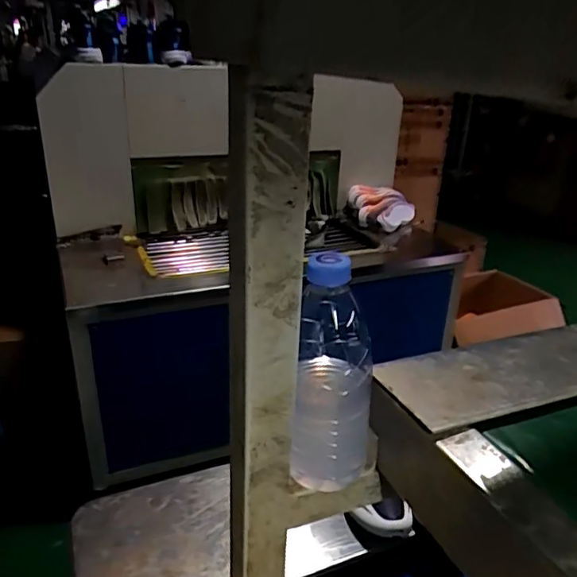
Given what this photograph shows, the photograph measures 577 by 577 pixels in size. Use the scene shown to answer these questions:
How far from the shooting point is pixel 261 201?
32.5 centimetres

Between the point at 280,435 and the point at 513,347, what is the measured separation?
240 millimetres

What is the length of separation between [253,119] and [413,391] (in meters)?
0.25

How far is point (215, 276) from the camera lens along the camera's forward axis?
1.48 meters

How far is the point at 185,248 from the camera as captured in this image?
1.86 m

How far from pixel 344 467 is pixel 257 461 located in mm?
71

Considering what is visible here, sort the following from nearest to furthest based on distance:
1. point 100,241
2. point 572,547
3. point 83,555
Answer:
point 572,547
point 83,555
point 100,241

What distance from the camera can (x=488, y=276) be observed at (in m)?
2.38

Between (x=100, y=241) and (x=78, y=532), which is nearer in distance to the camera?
(x=78, y=532)

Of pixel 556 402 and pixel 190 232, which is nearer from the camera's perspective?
pixel 556 402

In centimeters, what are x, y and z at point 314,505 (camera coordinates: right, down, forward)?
(2.2, 18.2, 45.3)

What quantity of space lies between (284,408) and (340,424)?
4.7 centimetres

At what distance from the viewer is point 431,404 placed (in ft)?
1.36

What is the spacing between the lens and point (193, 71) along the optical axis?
55.29 inches

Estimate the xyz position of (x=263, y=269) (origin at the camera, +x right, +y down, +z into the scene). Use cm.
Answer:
(-1.6, -1.2, 34.4)

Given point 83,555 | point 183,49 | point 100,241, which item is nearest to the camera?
point 83,555

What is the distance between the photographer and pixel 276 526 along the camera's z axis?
0.45m

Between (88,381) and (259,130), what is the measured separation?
1.37 meters

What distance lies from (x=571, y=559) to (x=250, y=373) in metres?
0.22

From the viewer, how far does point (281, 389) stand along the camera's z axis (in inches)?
15.36

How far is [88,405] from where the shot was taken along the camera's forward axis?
60.97 inches

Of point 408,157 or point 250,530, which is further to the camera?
point 408,157

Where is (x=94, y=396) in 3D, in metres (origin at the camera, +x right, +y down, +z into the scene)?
(-0.548, 0.307, 1.525)
